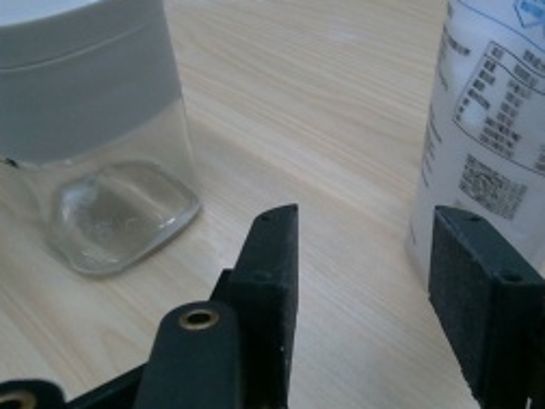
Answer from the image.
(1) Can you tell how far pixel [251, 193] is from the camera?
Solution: approximately 25.2cm
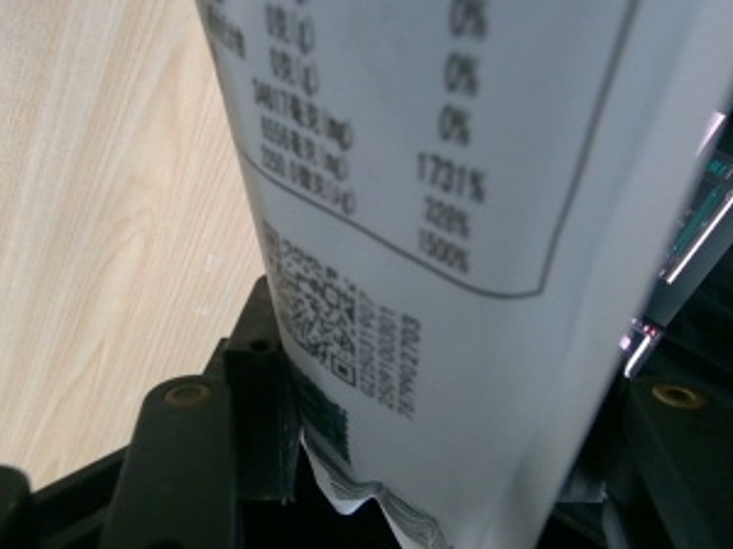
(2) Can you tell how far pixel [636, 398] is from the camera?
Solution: approximately 7.3cm
